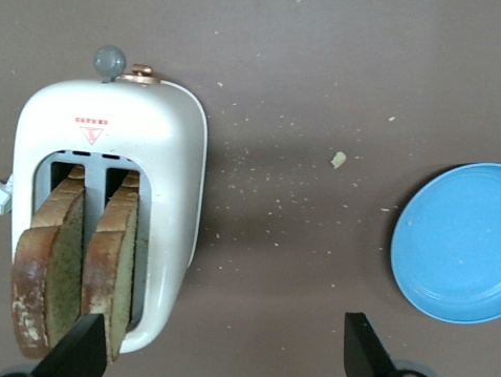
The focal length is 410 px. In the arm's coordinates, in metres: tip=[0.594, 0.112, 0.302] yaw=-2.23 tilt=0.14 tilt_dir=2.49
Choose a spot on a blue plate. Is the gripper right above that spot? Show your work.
Blue plate: at (475, 248)
Where the gripper would land: (242, 161)
Error right in the image ≈ 0.278 m
Error up in the image ≈ -0.114 m
Image right, in the arm's axes = (cos(yaw), sin(yaw)) = (cos(-2.23), sin(-2.23)) = (-0.612, -0.790)
Image up, in the arm's axes = (-sin(yaw), cos(yaw)) = (0.790, -0.612)
Move = error right × image right + error up × image up = 0.278 × (-0.612, -0.790) + (-0.114) × (0.790, -0.612) = (-0.260, -0.150) m
New position = tip + move = (0.594, 0.112) + (-0.260, -0.150) = (0.334, -0.038) m
Distance to move = √((-0.260)² + (-0.150)²) = 0.300 m
Lined up (within 0.02 m)? 0.300 ≥ 0.02, so no
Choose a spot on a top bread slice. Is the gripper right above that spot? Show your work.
Top bread slice: at (49, 250)
Where the gripper would land: (242, 161)
Error right in the image ≈ -0.114 m
Error up in the image ≈ -0.005 m
Image right, in the arm's axes = (cos(yaw), sin(yaw)) = (cos(-2.23), sin(-2.23)) = (-0.612, -0.790)
Image up, in the arm's axes = (-sin(yaw), cos(yaw)) = (0.790, -0.612)
Move = error right × image right + error up × image up = -0.114 × (-0.612, -0.790) + (-0.005) × (0.790, -0.612) = (0.066, 0.093) m
New position = tip + move = (0.594, 0.112) + (0.066, 0.093) = (0.660, 0.205) m
Distance to move = √(0.066² + 0.093²) = 0.114 m
Lined up (within 0.02 m)? 0.114 ≥ 0.02, so no
